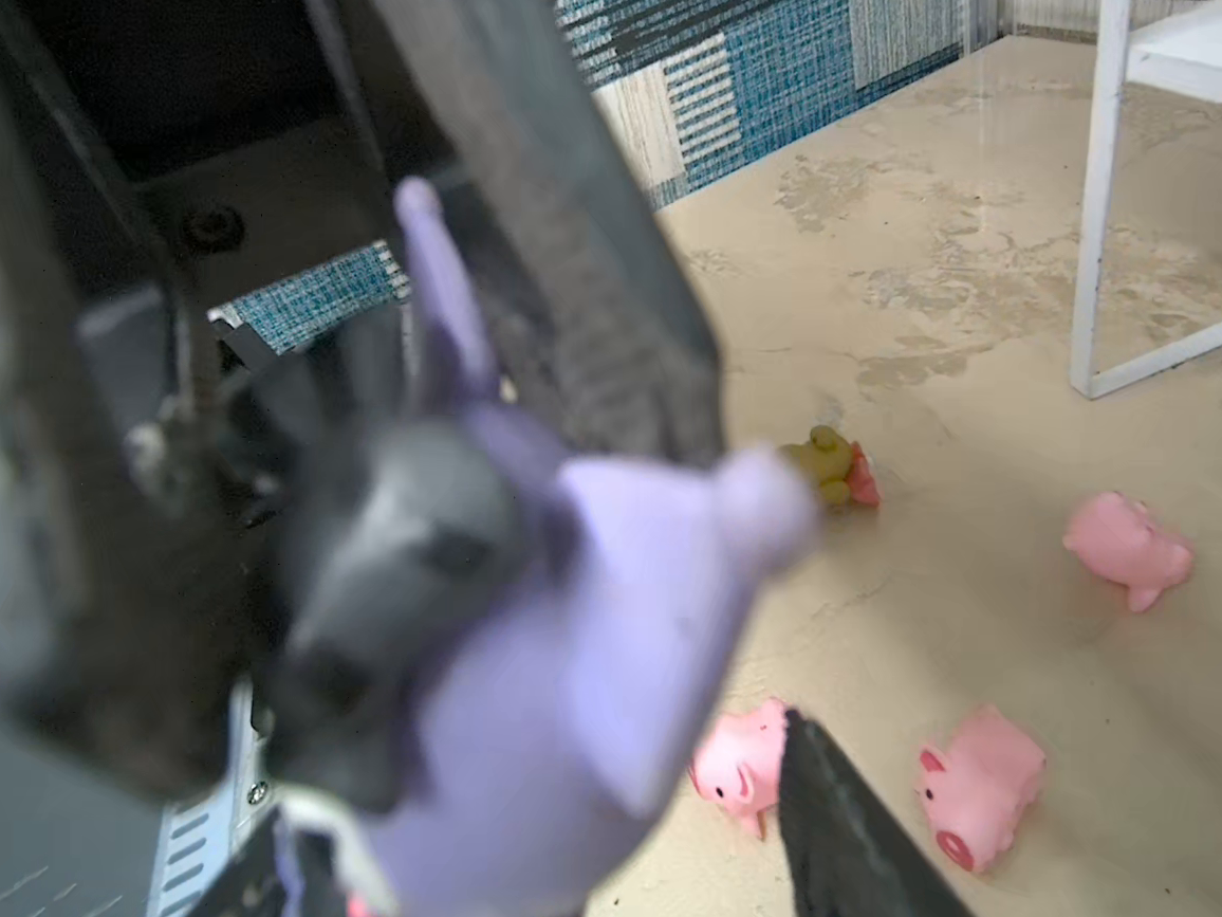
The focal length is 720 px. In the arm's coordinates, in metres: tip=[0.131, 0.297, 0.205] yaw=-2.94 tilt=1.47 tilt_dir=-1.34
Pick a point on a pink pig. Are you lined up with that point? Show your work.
Pink pig: at (738, 759)
Going straight down, the gripper lands: below the picture
Offset right in the picture ~ 0.010 m
Offset up in the picture ~ 0.088 m
Picture right, in the arm's axes = (cos(yaw), sin(yaw)) = (cos(-2.94), sin(-2.94)) = (-0.980, -0.200)
Picture up, in the arm's axes = (-sin(yaw), cos(yaw)) = (0.200, -0.980)
Move = offset right * picture right + offset up * picture up = 0.010 * (-0.980, -0.200) + 0.088 * (0.200, -0.980) = (0.008, -0.088) m
New position = tip + move = (0.131, 0.297) + (0.008, -0.088) = (0.139, 0.209) m
Length of the move = sqrt(0.008**2 + (-0.088)**2) = 0.088 m
Lined up (within 0.02 m)? 0.088 >= 0.02, so no
